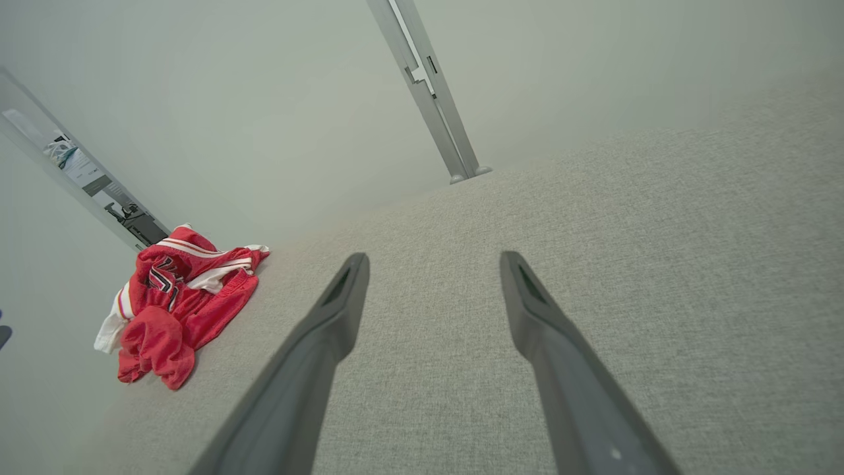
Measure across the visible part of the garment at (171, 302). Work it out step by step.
True span: about 14.9 cm
Opposite edges: (129, 279), (223, 330)
Span in the image = sqrt((223 - 129)^2 + (330 - 279)^2) = 107 px
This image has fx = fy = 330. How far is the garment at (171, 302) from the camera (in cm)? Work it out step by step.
Depth = focal length * true span / span in the image = 330 * 14.9 / 107 = 46.0 cm
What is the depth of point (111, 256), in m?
0.811
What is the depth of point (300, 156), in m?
0.851
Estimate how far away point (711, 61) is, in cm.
56.5
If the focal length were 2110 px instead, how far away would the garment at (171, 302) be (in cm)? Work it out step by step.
Depth = focal length * true span / span in the image = 2110 * 14.9 / 107 = 293.8 cm
